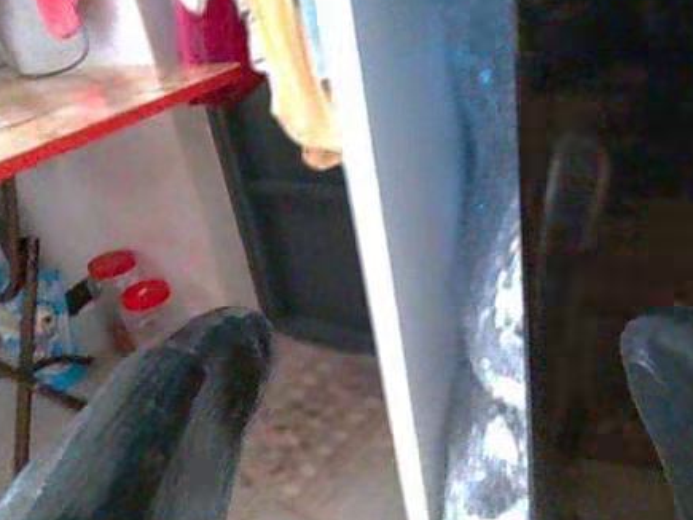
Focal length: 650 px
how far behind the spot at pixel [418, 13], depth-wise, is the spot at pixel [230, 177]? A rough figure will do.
677mm
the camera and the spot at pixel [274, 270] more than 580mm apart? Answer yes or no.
Yes
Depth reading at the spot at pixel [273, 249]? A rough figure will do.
1044mm
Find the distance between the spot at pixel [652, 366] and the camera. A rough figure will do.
89mm
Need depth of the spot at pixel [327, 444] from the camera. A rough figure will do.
913mm
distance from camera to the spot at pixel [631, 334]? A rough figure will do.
96mm
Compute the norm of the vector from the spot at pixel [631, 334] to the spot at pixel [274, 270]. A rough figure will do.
984mm
